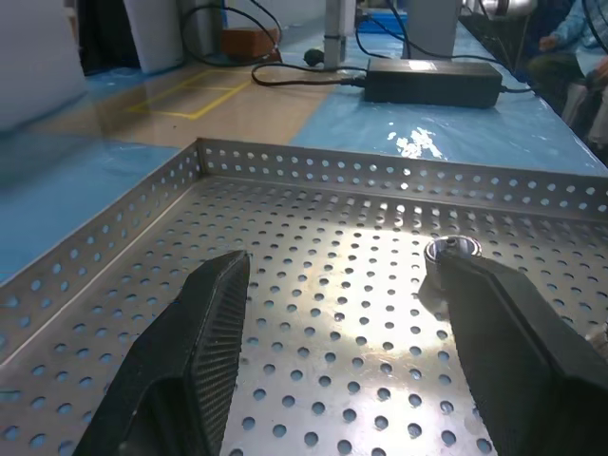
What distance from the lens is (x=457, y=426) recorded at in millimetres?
166

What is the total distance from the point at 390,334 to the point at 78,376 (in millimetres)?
163

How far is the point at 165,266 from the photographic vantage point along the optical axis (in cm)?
25.3

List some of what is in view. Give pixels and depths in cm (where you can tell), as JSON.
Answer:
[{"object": "steel tray", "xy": [284, 171], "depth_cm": 35.1}, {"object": "roller", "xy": [454, 250]}]

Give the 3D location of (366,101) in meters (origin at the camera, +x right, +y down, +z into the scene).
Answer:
(0.096, -0.204, 0.585)

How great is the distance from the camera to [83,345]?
19.9 cm

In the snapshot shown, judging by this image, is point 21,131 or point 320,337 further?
point 21,131

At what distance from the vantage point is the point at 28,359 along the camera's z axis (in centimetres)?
19.2

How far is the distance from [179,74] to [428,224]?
64.4cm

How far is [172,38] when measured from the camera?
2.491 feet

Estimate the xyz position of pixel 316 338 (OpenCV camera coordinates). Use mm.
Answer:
(7, 60, 209)

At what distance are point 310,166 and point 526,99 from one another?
46.3cm

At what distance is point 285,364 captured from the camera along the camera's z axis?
0.637 ft

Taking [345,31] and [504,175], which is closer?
[504,175]

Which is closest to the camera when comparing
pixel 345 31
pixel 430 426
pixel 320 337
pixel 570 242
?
pixel 430 426

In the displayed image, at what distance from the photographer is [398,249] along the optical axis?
0.272 metres

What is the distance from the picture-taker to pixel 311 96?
0.603m

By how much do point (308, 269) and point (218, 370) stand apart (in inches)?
7.29
